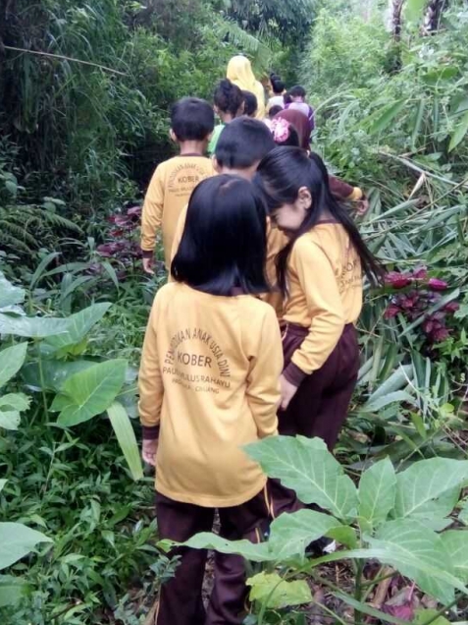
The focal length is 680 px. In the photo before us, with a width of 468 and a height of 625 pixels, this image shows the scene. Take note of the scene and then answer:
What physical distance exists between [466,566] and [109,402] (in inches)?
50.6

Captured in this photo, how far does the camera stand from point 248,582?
4.68 ft

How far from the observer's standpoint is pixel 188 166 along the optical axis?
3320mm

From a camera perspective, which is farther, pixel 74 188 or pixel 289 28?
pixel 289 28

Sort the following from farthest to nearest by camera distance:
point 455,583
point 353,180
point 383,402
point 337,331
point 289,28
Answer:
point 289,28 → point 353,180 → point 383,402 → point 337,331 → point 455,583

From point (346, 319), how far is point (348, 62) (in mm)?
8868

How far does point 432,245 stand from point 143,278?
5.64ft

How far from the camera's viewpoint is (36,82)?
191 inches

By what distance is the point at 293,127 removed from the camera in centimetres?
416

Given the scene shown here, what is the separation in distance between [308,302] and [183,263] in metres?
0.55

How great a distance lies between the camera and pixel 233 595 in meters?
1.95

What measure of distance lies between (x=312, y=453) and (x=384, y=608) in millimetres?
588

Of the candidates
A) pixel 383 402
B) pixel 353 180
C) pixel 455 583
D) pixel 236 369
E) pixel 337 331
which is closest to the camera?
pixel 455 583

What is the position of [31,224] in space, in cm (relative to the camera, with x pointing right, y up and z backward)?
(-138, 60, -459)

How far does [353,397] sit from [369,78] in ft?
21.5

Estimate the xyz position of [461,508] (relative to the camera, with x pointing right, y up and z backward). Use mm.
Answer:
(720, -616, -2247)

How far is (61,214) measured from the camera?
520 cm

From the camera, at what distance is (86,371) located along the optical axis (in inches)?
92.0

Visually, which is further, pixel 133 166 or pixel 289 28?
pixel 289 28

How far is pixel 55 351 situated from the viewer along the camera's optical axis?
259 centimetres

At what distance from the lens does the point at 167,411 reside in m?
1.85

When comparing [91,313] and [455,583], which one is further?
[91,313]

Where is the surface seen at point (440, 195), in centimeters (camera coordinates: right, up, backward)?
(128, 73, -424)
